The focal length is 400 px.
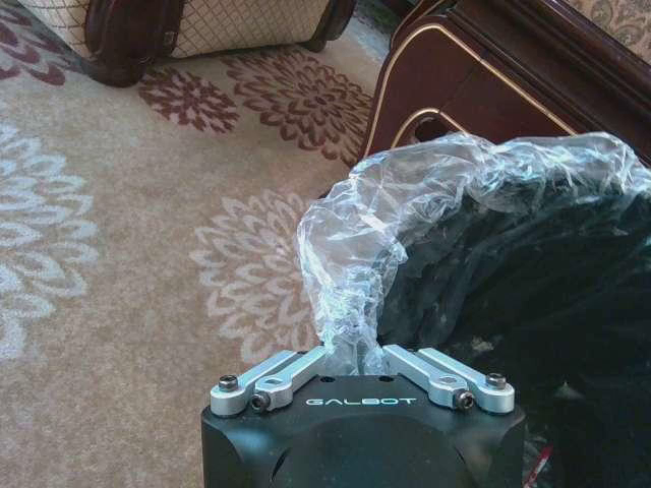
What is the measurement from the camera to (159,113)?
78.6cm

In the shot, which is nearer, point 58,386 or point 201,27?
point 58,386

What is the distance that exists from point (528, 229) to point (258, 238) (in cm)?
53.5

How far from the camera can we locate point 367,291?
6.62 inches

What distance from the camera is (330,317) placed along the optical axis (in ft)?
0.54

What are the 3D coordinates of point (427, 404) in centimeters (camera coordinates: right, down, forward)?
(3.1, 4.8, 12.5)

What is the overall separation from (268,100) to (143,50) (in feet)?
1.09

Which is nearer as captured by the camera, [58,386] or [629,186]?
[629,186]

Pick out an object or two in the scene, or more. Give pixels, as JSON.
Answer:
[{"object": "crinkly clear liner", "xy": [407, 203]}]

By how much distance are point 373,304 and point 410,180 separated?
0.07 m

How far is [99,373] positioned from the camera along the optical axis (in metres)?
0.45

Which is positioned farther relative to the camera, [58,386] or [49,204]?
[49,204]

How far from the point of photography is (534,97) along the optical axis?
546mm

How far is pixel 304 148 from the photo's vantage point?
959 millimetres

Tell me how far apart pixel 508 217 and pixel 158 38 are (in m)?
0.79

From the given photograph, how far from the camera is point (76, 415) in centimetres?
42.0

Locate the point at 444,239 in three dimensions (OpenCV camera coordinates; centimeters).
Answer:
(6.0, -0.5, 20.8)

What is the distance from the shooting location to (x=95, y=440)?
0.41m
